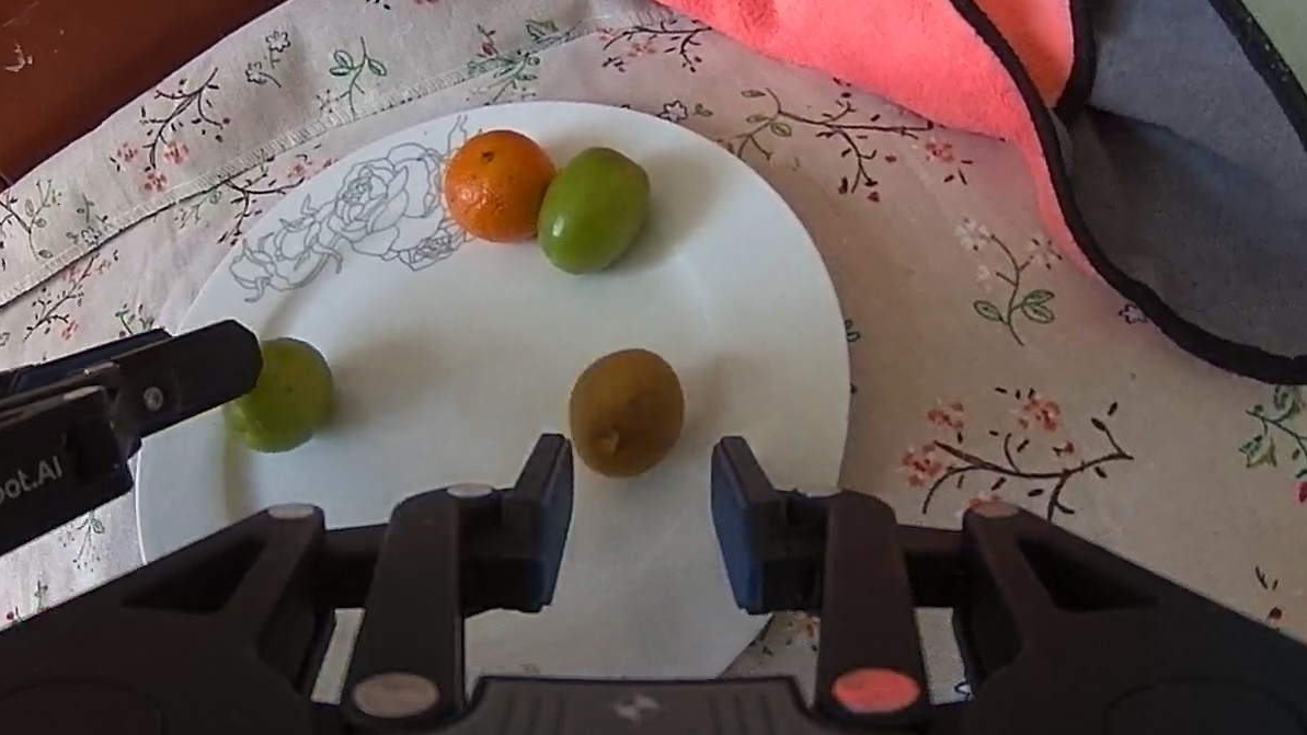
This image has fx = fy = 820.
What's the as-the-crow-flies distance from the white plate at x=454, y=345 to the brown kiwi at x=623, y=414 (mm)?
~75 millimetres
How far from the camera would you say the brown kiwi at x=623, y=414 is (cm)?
Around 17 centimetres.
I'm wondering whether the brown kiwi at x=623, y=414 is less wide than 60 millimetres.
Yes.
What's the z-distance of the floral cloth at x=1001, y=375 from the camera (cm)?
I'd say 19 centimetres.
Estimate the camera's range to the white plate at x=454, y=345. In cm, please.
23 centimetres or so.
